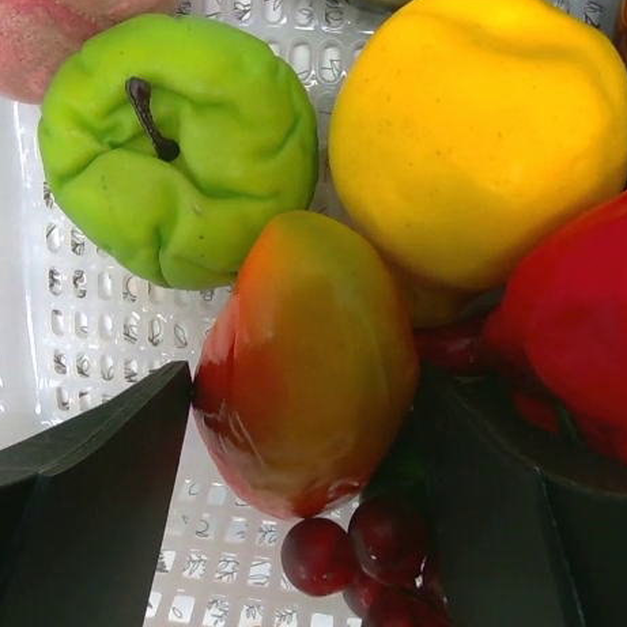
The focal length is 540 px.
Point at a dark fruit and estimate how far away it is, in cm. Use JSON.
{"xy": [318, 559], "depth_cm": 13.6}
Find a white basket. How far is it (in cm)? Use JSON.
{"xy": [10, 327], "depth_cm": 19.4}
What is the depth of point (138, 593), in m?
0.104
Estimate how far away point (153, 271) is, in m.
0.131
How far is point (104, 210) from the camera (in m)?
0.121
